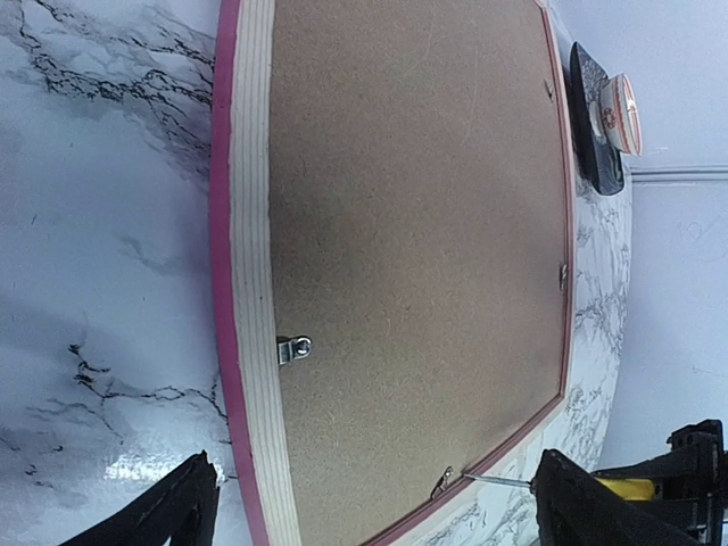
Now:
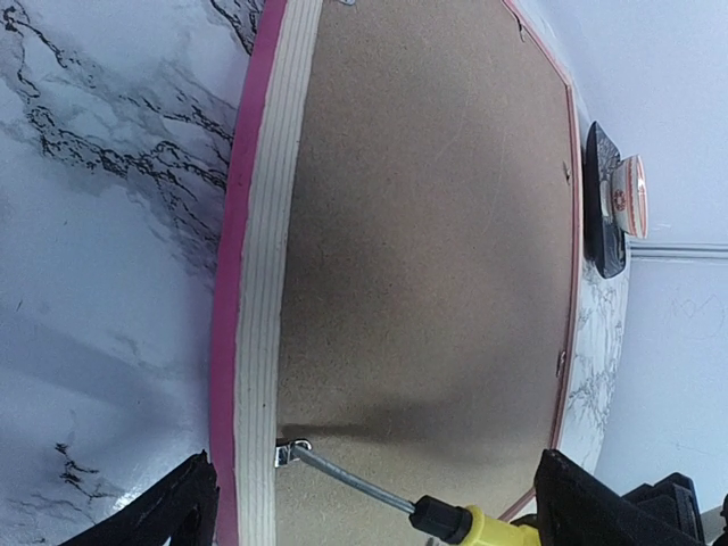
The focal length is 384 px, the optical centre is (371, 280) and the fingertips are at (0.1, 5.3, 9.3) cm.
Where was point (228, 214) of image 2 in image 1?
[215, 130]
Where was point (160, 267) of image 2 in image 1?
[158, 175]
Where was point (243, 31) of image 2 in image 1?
out of view
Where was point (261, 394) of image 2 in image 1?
[257, 287]
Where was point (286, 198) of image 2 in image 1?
[264, 114]
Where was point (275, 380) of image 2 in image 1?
[270, 274]
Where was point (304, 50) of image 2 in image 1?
out of view
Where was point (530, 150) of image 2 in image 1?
[505, 67]
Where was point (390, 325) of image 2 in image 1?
[377, 227]
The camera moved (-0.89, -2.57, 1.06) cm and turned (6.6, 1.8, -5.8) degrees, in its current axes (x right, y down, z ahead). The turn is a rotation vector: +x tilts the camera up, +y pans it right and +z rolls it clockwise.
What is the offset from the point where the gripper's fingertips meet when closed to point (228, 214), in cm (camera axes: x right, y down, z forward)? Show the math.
In image 1: (215, 130)
Lens distortion: too large to triangulate
Estimated depth ≈ 11.2 cm
Right of the camera ≈ -4.4 cm
Down from the camera ≈ -2.0 cm
From the fingertips = (right, down, depth) - fingertips = (-4.4, -2.0, 11.2) - (0.1, 5.3, 9.3) = (-4.5, -7.3, 1.9) cm
Between the fingers? no
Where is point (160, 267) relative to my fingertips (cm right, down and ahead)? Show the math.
In image 1: (158, 175)
Lens distortion: too large to triangulate
Estimated depth ≈ 10.2 cm
Right of the camera ≈ -6.2 cm
Down from the camera ≈ -0.4 cm
From the fingertips = (right, down, depth) - fingertips = (-6.2, -0.4, 10.2) - (0.1, 5.3, 9.3) = (-6.3, -5.7, 0.9) cm
Between the fingers? no
